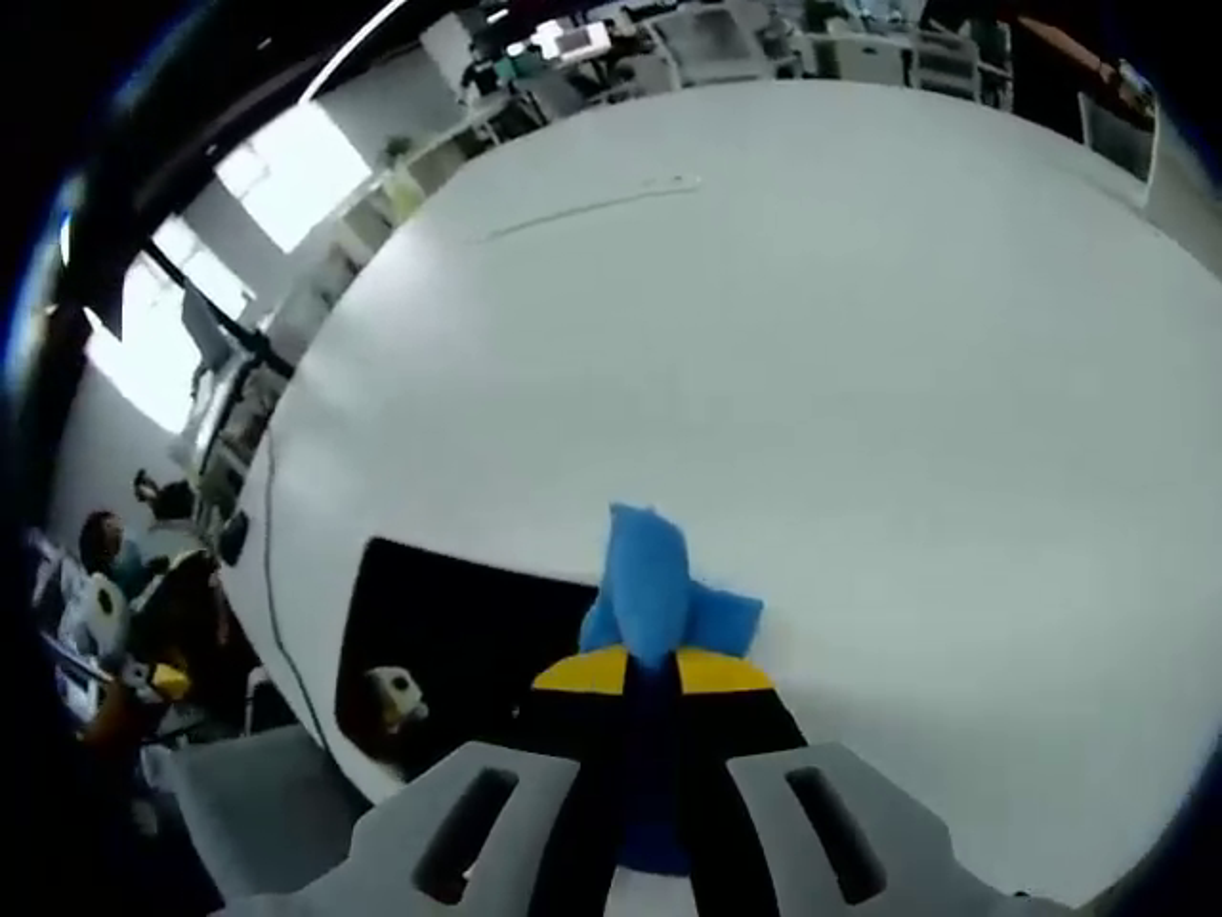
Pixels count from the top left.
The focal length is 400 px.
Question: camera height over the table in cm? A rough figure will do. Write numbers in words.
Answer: eighteen centimetres

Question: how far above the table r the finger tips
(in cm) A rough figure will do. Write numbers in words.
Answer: four centimetres

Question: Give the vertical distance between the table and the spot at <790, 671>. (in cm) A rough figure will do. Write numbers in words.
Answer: zero centimetres

